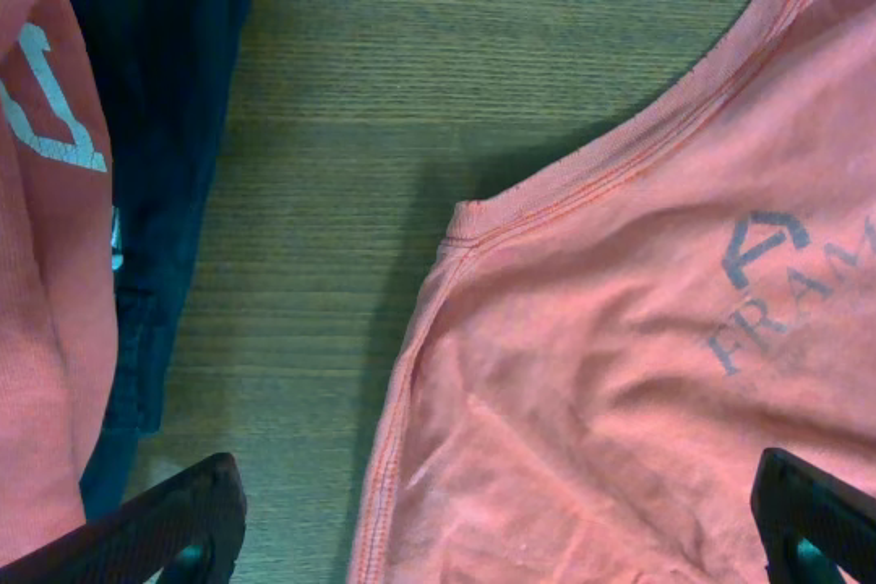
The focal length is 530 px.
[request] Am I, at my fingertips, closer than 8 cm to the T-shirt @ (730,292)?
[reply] Nope.
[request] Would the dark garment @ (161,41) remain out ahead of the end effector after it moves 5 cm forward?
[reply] Yep.
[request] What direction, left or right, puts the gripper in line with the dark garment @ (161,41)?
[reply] Left.
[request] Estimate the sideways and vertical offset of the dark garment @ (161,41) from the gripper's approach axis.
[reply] Left: 11.2 cm; up: 7.1 cm.
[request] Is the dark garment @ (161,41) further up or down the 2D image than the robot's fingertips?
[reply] Up.
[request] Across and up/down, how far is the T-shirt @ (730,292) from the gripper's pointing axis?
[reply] Right: 10.1 cm; down: 3.0 cm.
